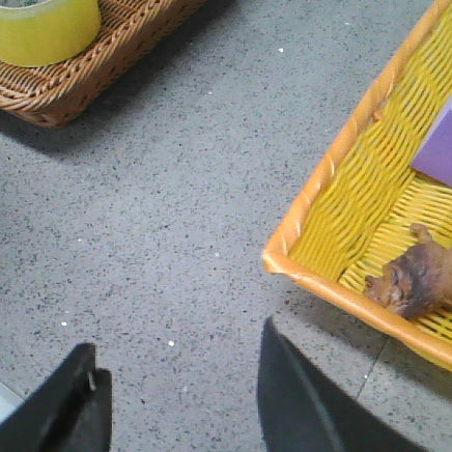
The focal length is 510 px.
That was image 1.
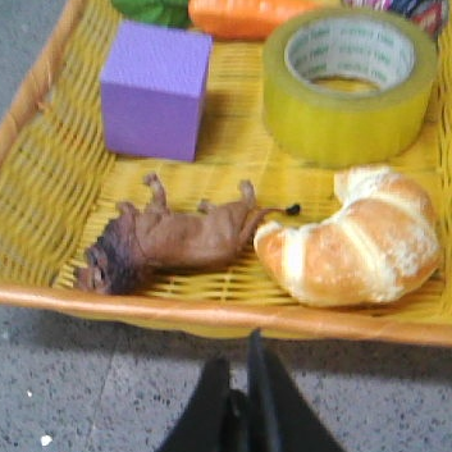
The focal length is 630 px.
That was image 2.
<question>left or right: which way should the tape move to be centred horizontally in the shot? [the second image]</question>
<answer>left</answer>
